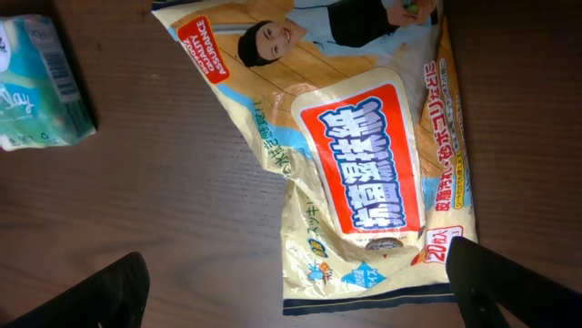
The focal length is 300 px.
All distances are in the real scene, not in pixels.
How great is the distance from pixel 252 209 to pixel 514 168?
166 mm

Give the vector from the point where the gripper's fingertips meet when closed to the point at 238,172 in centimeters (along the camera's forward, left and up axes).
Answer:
(10.6, 3.4, 2.8)

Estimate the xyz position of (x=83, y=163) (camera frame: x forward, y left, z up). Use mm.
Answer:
(218, 153, -1)

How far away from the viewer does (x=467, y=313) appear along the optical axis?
0.084 meters

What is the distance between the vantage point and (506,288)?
2.71 inches

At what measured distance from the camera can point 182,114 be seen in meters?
0.190

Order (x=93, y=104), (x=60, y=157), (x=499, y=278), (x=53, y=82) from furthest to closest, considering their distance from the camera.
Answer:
1. (x=60, y=157)
2. (x=93, y=104)
3. (x=53, y=82)
4. (x=499, y=278)

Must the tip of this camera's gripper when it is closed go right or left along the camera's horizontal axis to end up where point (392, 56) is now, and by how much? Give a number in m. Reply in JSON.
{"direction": "right", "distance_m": 0.041}

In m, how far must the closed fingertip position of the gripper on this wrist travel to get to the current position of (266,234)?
0.126

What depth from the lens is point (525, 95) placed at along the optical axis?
0.510ft

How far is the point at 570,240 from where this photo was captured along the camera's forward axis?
0.183 meters

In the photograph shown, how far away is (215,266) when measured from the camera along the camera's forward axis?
240 millimetres

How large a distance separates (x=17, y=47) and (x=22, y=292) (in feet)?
0.873

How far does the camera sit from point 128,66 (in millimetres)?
183

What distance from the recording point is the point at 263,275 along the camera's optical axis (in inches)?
9.27

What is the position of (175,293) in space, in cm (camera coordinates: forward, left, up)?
(26.1, 10.0, -11.6)

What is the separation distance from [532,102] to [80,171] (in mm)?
298

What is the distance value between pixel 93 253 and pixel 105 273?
0.224 meters

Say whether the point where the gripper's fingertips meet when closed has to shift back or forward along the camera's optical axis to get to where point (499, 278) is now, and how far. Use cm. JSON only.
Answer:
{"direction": "back", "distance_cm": 2.4}

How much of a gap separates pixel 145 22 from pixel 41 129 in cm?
9.1

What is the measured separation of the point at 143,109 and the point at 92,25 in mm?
56

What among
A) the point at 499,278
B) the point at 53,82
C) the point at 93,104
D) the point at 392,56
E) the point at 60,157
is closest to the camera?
the point at 499,278

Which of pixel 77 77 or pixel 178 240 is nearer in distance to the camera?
pixel 77 77

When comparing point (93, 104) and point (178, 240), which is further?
point (178, 240)

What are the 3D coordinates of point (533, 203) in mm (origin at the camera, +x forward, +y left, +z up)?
(178, -149, -25)

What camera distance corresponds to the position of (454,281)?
0.090 meters
